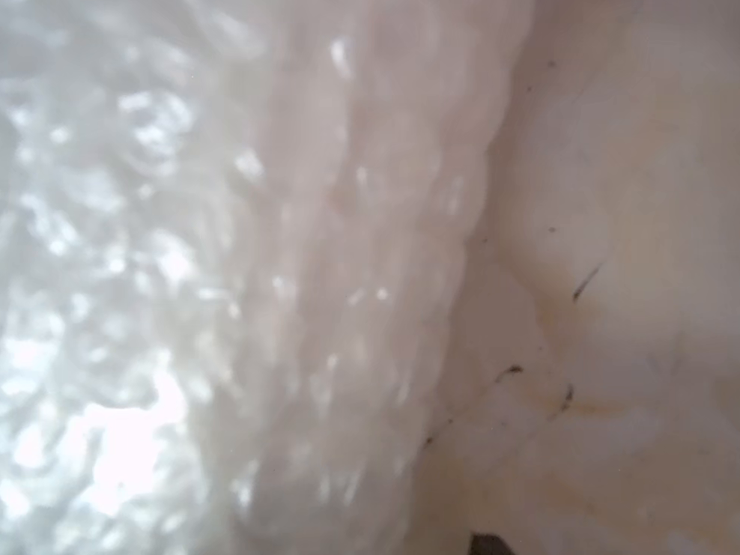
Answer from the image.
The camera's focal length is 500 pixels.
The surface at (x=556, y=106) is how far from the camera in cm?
about 9.4 centimetres
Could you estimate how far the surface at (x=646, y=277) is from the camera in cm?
about 9.4 centimetres
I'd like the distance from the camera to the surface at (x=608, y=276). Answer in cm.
about 9.5 centimetres
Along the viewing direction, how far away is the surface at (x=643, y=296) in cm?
about 9.4 centimetres
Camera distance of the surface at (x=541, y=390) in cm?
about 9.8 centimetres
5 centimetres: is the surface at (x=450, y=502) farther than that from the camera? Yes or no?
yes
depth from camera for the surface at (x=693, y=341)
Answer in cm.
about 9.4 centimetres
